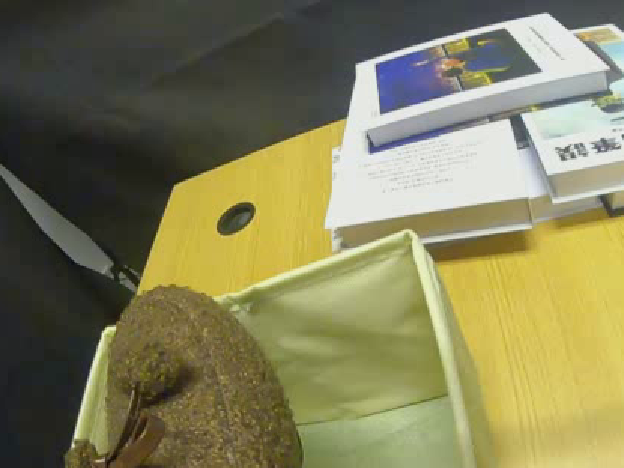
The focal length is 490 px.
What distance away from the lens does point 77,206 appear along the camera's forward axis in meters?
0.779

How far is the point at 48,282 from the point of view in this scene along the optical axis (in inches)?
29.89

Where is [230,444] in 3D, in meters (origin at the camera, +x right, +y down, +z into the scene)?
(-0.021, 0.065, 0.118)

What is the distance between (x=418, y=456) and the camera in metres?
0.280

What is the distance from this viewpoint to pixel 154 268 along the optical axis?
599 millimetres

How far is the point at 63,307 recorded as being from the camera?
2.556 feet

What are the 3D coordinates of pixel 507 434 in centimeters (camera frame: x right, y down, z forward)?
(12.9, 14.2, 26.7)

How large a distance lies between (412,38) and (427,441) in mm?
550

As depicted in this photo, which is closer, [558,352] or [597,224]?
[558,352]

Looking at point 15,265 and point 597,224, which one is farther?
point 15,265

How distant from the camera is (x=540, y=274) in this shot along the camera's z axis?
1.126 feet

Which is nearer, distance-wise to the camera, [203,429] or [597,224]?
[203,429]

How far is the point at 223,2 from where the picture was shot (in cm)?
54.8

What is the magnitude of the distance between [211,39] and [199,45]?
0.063ft

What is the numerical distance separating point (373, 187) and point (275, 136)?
33.8 centimetres

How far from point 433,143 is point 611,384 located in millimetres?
266

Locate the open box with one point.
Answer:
(463, 398)

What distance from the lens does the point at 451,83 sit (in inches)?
16.53
